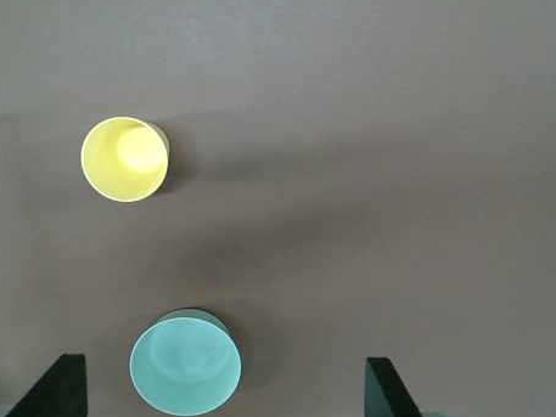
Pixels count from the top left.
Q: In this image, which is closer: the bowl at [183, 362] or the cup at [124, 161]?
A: the cup
